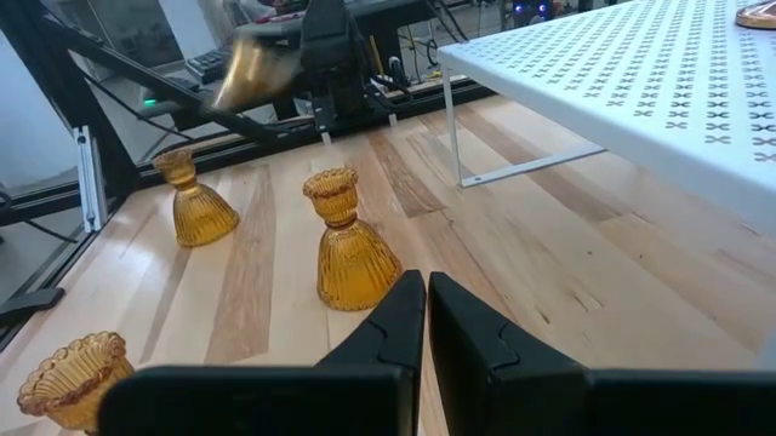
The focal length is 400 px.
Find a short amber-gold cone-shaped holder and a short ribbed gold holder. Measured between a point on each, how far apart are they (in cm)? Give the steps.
Short amber-gold cone-shaped holder: at (359, 265), depth ≈ 28.2 cm
Short ribbed gold holder: at (70, 380), depth ≈ 15.7 cm
Gap across the image ≈ 11.2 cm
Depth gap = 28.2 − 15.7 = 12.5 cm
Distance = √(gap across the image² + depth gap²) = √(11.2² + 12.5²) = 16.8 cm
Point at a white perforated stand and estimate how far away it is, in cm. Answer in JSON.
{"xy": [643, 72], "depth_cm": 19.2}
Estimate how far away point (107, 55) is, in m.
0.503
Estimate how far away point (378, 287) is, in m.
0.286
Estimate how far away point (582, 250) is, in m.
0.294
